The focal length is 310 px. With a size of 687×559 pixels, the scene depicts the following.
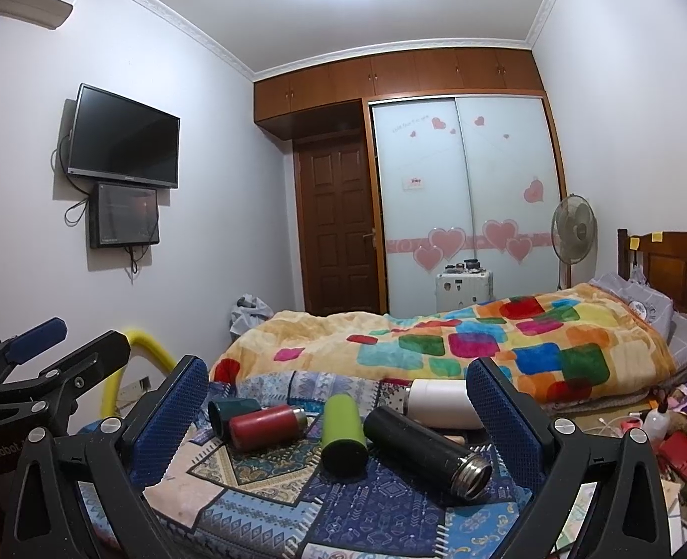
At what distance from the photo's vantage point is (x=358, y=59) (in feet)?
7.021

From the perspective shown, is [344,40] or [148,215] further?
[344,40]

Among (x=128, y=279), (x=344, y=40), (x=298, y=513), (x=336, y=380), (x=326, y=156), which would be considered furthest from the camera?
(x=326, y=156)

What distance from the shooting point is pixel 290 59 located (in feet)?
7.207

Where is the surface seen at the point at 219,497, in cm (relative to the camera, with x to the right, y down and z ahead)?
(-16.2, 28.9, 31.0)

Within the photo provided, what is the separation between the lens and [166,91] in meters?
1.389

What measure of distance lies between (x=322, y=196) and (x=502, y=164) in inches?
69.36

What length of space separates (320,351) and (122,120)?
1402 mm

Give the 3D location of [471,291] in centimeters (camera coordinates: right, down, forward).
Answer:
(80.2, 7.5, 182.9)

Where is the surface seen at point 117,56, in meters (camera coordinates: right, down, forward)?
(-1.177, -1.165, 0.960)

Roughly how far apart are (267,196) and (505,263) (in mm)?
2117

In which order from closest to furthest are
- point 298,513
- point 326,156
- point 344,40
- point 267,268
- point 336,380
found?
point 298,513 → point 336,380 → point 344,40 → point 267,268 → point 326,156

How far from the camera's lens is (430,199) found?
87.10 inches

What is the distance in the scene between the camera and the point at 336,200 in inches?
118.56

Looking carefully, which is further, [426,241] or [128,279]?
[426,241]

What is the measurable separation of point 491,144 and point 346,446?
2.347 metres

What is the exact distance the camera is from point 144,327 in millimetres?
1325

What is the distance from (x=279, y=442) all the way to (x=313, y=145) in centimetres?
305.9

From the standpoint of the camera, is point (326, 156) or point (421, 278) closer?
point (421, 278)

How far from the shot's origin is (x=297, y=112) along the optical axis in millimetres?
2362

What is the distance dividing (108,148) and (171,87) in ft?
2.398

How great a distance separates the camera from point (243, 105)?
7.479 feet

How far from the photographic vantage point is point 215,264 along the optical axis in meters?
1.956
